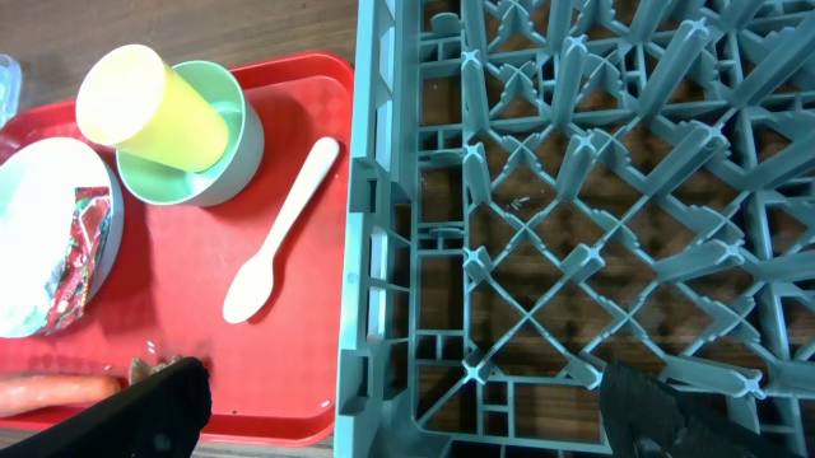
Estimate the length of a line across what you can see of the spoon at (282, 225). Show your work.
True size: about 15.7 cm
Opposite edges: (234, 322), (326, 138)
Size in the image = sqrt((326 - 234)^2 + (322 - 138)^2) = 206 px
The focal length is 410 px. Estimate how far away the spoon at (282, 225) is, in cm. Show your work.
Distance from the camera = focal length * true size / size in the image = 410 * 15.7 / 206 = 31.2 cm
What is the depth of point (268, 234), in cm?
33.1
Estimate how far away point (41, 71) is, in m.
0.456
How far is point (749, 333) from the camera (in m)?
0.221
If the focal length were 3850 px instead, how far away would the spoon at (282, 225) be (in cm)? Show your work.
Distance from the camera = focal length * true size / size in the image = 3850 * 15.7 / 206 = 293.4 cm
